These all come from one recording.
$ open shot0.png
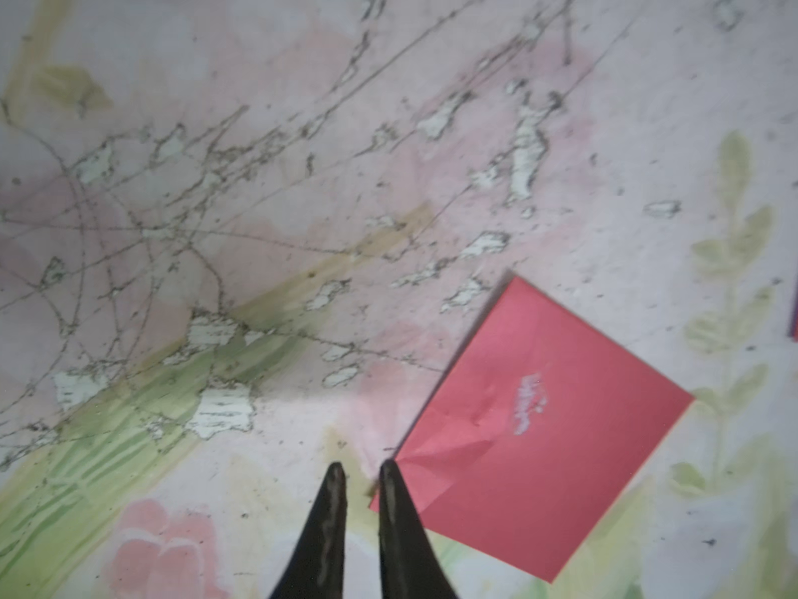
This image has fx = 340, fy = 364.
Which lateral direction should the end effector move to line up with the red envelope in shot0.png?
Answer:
right
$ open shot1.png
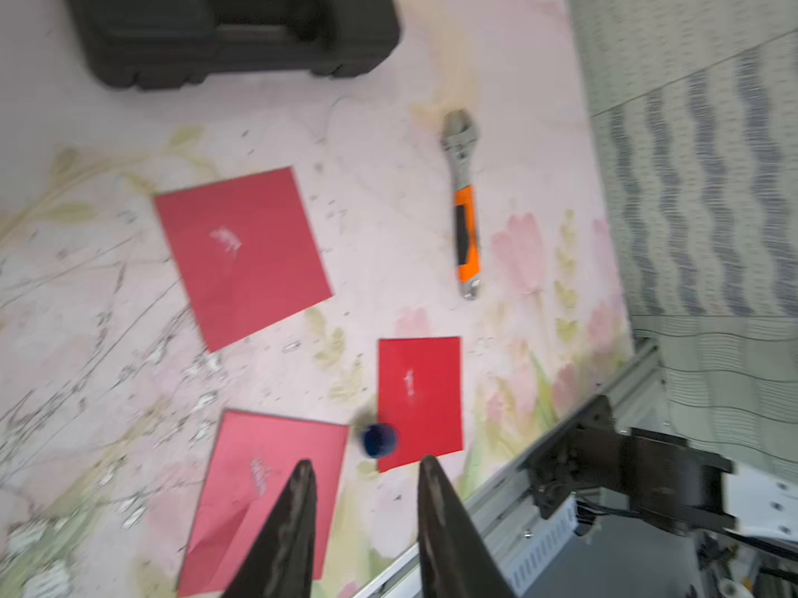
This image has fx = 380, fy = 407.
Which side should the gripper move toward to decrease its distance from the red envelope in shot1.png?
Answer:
left
